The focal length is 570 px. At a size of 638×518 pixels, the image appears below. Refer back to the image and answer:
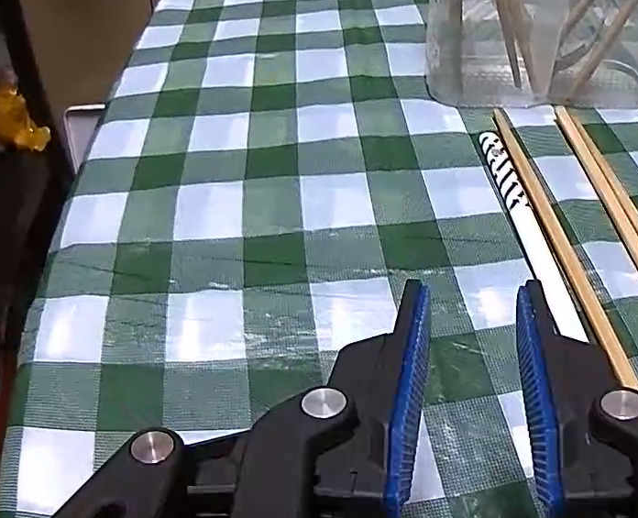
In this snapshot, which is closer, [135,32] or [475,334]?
[475,334]

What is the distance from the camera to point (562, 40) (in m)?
0.27

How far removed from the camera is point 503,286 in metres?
0.22

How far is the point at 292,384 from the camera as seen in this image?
0.647ft

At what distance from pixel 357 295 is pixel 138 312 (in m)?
0.09

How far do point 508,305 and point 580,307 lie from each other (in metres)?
0.03

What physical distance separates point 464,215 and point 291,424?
0.594ft

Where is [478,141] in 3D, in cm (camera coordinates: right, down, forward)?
(8.2, -6.0, 27.8)

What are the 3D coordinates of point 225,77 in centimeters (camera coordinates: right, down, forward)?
(-6.1, -10.7, 33.0)

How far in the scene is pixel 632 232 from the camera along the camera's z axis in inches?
8.85

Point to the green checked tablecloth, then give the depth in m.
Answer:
[255, 146], 0.284 m

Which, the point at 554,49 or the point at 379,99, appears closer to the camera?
the point at 554,49

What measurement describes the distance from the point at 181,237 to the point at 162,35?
0.662ft

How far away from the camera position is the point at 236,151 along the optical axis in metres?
0.28

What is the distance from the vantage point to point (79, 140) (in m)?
0.86

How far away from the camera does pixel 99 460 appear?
0.18 m

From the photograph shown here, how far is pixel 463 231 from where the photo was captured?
238mm

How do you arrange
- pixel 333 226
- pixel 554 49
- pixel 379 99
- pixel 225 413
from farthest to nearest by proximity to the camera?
1. pixel 379 99
2. pixel 554 49
3. pixel 333 226
4. pixel 225 413
